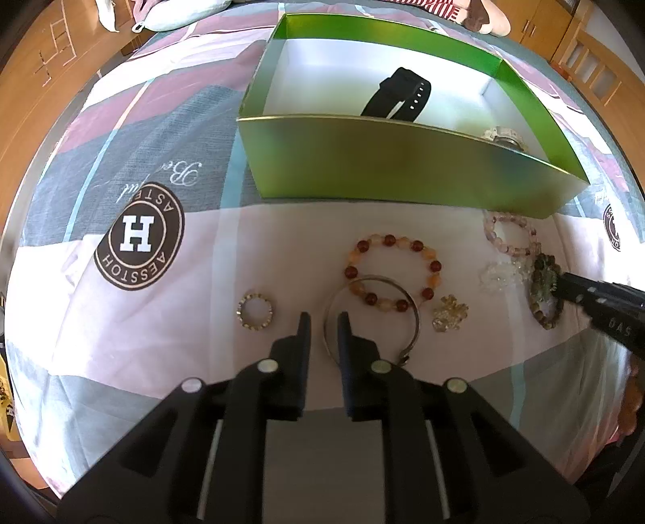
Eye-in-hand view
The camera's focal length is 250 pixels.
Operator: What is the distance between the surface at (260,319) and the surface at (214,56), measured point to point (mm)? Number only.
Robot: 373
Operator: Check whether the distance from the camera to the surface at (281,177) exceeds 300 mm.
Robot: No.
Operator: From where the camera sits, does the surface at (214,56) lie nearer than the surface at (367,124)?
Robot: No.
Operator: How far back from the surface at (260,319) is the surface at (366,66) along the optical axis (mm)? Number only.
Robot: 89
Operator: How far do you reckon the surface at (367,124) is from the surface at (358,460) (mm)? Number only.
Robot: 183
Operator: farther from camera: the surface at (317,192) than the surface at (358,460)?
Robot: Yes.
